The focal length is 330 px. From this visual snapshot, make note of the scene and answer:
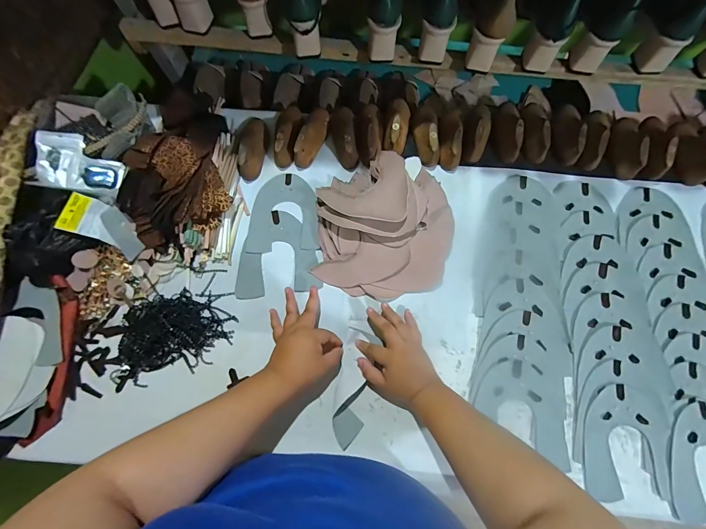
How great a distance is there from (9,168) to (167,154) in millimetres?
276

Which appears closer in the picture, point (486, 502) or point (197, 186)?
point (486, 502)

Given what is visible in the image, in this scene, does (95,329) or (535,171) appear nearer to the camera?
(95,329)

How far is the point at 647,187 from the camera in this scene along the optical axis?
0.644 m

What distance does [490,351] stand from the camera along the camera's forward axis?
566mm

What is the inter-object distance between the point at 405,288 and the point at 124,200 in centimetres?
52.1

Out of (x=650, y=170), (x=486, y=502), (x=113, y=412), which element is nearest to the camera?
(x=486, y=502)

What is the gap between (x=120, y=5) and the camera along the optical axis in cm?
65.1

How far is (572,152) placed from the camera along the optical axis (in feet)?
2.076

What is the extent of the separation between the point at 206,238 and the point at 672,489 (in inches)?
33.80

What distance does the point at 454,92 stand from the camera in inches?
34.26

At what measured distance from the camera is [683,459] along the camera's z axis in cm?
51.0

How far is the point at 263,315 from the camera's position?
1.916 ft

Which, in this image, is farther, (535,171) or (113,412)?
(535,171)

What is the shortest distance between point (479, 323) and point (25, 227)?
0.797 meters

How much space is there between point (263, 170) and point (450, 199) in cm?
38.2

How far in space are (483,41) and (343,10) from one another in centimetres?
56.8

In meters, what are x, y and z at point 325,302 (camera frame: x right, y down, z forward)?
(-0.049, 0.068, 0.589)

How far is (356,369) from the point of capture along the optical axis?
0.544 metres

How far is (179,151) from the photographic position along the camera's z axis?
0.593m

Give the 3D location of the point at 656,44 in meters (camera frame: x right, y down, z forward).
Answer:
(0.507, -0.367, 0.548)

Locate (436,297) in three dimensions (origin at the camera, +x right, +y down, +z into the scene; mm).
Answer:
(151, 60, 589)

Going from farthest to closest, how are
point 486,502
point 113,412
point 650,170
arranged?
1. point 650,170
2. point 113,412
3. point 486,502
